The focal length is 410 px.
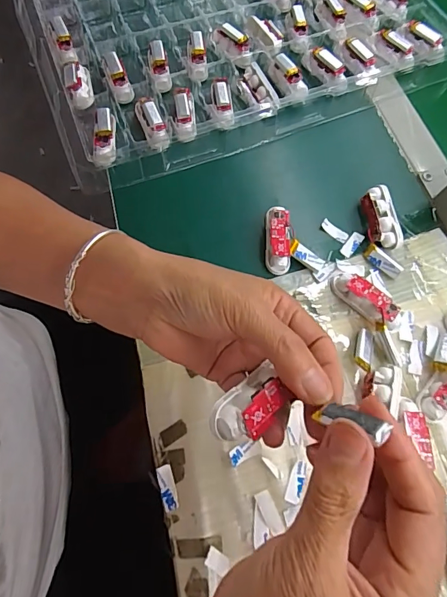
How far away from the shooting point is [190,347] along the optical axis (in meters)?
0.266

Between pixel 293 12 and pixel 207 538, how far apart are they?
50.9 centimetres

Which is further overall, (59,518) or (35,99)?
(35,99)

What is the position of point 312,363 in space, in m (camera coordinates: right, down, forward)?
(0.045, 0.028, 0.228)

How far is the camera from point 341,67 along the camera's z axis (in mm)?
406

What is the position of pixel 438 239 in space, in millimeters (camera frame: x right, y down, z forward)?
(199, -61, 393)

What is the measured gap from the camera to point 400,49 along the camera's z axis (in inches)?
16.88

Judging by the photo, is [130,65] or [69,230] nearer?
[69,230]

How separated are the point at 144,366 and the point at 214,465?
85 mm

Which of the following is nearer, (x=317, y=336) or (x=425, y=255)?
(x=317, y=336)

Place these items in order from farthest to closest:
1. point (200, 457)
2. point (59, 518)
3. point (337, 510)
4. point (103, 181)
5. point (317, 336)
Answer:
point (59, 518) → point (103, 181) → point (200, 457) → point (317, 336) → point (337, 510)

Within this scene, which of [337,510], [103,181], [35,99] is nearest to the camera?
[337,510]

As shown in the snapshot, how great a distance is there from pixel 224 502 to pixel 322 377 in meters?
0.147

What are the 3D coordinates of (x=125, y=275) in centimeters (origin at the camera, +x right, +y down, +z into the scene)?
(-6.0, -1.8, 25.3)

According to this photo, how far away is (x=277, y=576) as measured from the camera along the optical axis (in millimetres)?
196

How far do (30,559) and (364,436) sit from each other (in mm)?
308

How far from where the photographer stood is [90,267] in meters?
0.262

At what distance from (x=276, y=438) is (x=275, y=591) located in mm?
58

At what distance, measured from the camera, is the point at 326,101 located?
0.420 metres

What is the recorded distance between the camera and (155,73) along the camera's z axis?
0.395m

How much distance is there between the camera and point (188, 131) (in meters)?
0.376

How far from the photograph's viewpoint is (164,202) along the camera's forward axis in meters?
0.389
